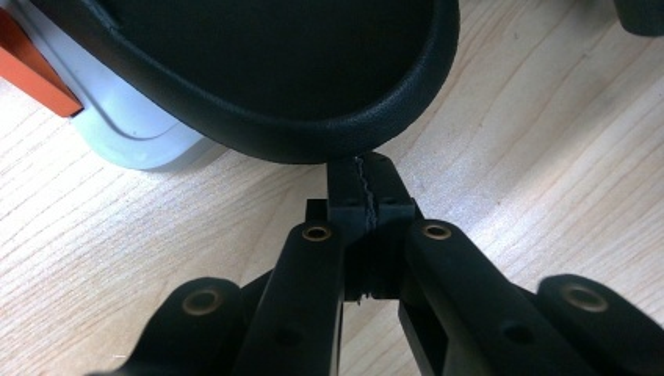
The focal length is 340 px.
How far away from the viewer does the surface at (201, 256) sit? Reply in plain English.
4.7 in, roughly.
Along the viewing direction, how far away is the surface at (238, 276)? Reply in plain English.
Close to 4.8 in.
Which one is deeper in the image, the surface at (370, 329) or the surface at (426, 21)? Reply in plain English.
The surface at (370, 329) is the more distant one.
